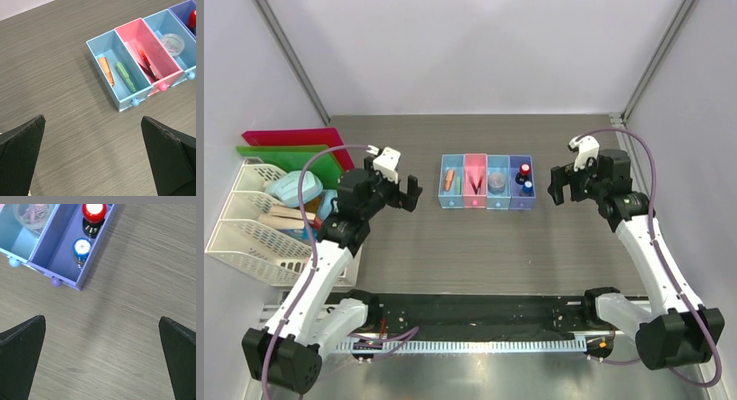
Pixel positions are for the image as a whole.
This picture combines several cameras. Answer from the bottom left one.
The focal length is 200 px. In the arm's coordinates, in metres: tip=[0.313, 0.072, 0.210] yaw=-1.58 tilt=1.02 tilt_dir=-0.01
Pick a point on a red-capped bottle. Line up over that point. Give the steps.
Red-capped bottle: at (94, 209)
Spot straight below the gripper: (104, 324)
Offset right in the image ≈ -0.013 m
Offset up in the image ≈ 0.158 m
Image right, in the arm's axes = (cos(yaw), sin(yaw)) = (cos(-1.58), sin(-1.58)) = (-0.009, -1.000)
Image up, in the arm's axes = (-sin(yaw), cos(yaw)) = (1.000, -0.009)
Move = offset right × image right + offset up × image up = -0.013 × (-0.009, -1.000) + 0.158 × (1.000, -0.009) = (0.158, 0.012) m
Goal = tip + move = (0.313, 0.072) + (0.158, 0.012) = (0.471, 0.084) m
Distance to move = √(0.158² + 0.012²) = 0.158 m
Lined up already (within 0.02 m)? 0.158 ≥ 0.02, so no
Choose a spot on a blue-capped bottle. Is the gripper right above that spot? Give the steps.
Blue-capped bottle: at (81, 249)
Spot straight below the gripper: (104, 324)
Offset right in the image ≈ -0.032 m
Offset up in the image ≈ 0.104 m
Image right, in the arm's axes = (cos(yaw), sin(yaw)) = (cos(-1.58), sin(-1.58)) = (-0.009, -1.000)
Image up, in the arm's axes = (-sin(yaw), cos(yaw)) = (1.000, -0.009)
Move = offset right × image right + offset up × image up = -0.032 × (-0.009, -1.000) + 0.104 × (1.000, -0.009) = (0.104, 0.031) m
Goal = tip + move = (0.313, 0.072) + (0.104, 0.031) = (0.417, 0.103) m
Distance to move = √(0.104² + 0.031²) = 0.109 m
Lined up (within 0.02 m)? 0.109 ≥ 0.02, so no
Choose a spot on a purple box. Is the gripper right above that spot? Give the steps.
Purple box: at (61, 252)
Spot straight below the gripper: (104, 324)
Offset right in the image ≈ -0.075 m
Offset up in the image ≈ 0.125 m
Image right, in the arm's axes = (cos(yaw), sin(yaw)) = (cos(-1.58), sin(-1.58)) = (-0.009, -1.000)
Image up, in the arm's axes = (-sin(yaw), cos(yaw)) = (1.000, -0.009)
Move = offset right × image right + offset up × image up = -0.075 × (-0.009, -1.000) + 0.125 × (1.000, -0.009) = (0.126, 0.074) m
Goal = tip + move = (0.313, 0.072) + (0.126, 0.074) = (0.439, 0.146) m
Distance to move = √(0.126² + 0.074²) = 0.146 m
Lined up (within 0.02 m)? 0.146 ≥ 0.02, so no
